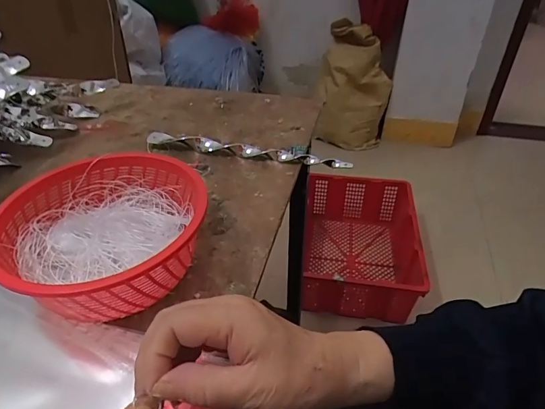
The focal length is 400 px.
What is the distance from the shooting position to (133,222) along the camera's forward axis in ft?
1.31

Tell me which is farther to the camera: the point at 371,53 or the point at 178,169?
the point at 371,53

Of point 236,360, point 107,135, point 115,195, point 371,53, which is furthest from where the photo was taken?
point 371,53

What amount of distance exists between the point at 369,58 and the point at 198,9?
2.737 feet

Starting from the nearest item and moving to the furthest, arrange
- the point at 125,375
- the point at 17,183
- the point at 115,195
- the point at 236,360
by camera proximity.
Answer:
the point at 236,360
the point at 125,375
the point at 115,195
the point at 17,183

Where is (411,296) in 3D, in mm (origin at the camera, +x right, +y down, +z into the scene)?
(368, 245, 1073)

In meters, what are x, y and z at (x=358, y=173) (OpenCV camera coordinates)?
(0.435, -0.156, 2.035)

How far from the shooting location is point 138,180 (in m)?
0.41

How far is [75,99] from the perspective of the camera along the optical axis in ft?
2.10

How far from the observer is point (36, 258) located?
342 mm

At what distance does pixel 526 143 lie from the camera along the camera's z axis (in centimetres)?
209.2

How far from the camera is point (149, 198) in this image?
41.4cm

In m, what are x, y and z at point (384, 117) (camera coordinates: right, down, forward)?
(0.546, -0.429, 1.972)

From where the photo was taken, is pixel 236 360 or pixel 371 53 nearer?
pixel 236 360

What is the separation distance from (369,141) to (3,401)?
1.90 m

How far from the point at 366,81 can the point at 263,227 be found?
1.55 meters

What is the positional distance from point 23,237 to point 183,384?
229 mm

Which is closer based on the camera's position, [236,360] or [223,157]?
[236,360]

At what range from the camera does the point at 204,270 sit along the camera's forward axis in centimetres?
38.2

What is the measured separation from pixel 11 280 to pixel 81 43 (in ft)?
3.19

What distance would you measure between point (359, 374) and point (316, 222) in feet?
4.20

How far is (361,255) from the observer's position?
1.41m

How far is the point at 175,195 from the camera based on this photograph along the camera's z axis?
39.8 cm
